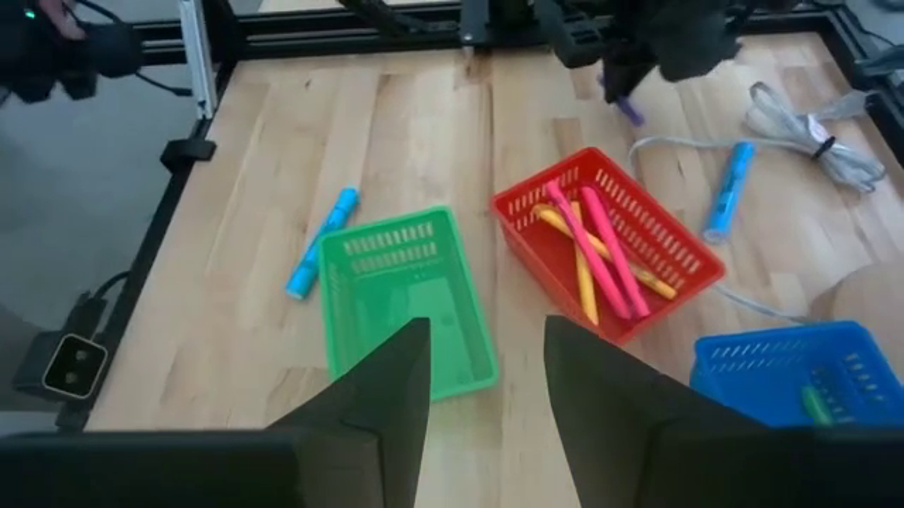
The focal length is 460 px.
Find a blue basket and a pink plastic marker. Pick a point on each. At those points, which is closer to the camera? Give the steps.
Blue basket: at (757, 366), depth ≈ 33.4 cm
Pink plastic marker: at (598, 267), depth ≈ 37.2 cm
Compare the depths: 33.4 < 37.2
Answer: blue basket
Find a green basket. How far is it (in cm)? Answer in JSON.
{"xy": [393, 263], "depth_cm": 41.0}
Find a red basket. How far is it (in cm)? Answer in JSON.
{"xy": [664, 247], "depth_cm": 37.1}
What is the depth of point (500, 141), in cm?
49.0
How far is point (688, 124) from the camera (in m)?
0.479
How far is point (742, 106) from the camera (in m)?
0.485
